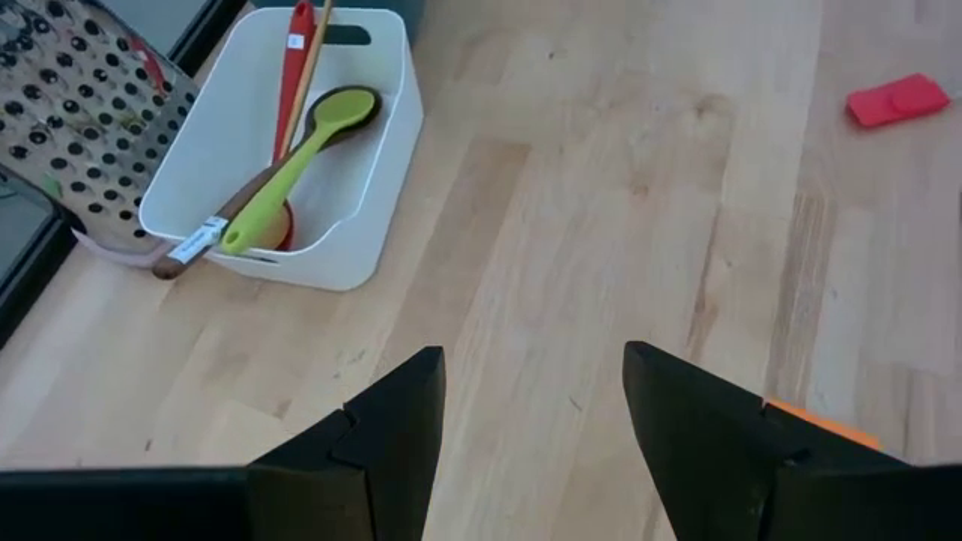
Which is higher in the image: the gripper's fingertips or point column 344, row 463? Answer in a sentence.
The gripper's fingertips are higher in the image.
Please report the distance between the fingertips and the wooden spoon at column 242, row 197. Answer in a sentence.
Right now, the wooden spoon at column 242, row 197 is 0.257m from the gripper tips.
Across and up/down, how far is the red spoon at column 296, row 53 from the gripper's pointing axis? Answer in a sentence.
The in-plane displacement from the gripper axis to the red spoon at column 296, row 53 amounts to 0.146m to the left and 0.087m up.
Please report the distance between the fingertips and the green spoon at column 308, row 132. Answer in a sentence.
Right now, the green spoon at column 308, row 132 is 0.318m from the gripper tips.
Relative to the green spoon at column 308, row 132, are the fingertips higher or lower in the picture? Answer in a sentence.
In the picture, the fingertips appear lower than the green spoon at column 308, row 132.
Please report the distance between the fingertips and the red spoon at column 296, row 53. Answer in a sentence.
Right now, the red spoon at column 296, row 53 is 0.330m from the gripper tips.
